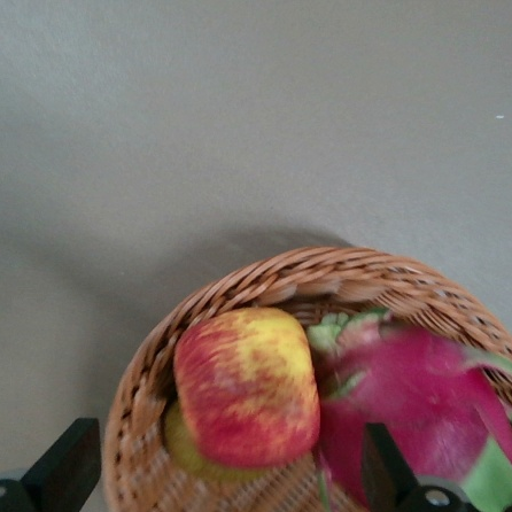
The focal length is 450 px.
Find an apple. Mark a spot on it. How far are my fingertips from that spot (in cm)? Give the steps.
Where the fingertips would meet: pixel (231, 448), depth: about 16.4 cm
Apple: pixel (247, 385), depth: about 17.2 cm
Ahead = object depth - fingertip depth = 17.2 - 16.4 = 0.8 cm
Right of the fingertips: about 0.6 cm
Down from the fingertips: about -2.2 cm
Straight-line distance = sqrt(ahead^2 + right^2 + down^2) = sqrt(0.8^2 + 0.6^2 + (-2.2)^2) = 2.4 cm
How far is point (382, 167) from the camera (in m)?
0.280
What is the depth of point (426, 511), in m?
0.101
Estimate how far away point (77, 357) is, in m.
0.282
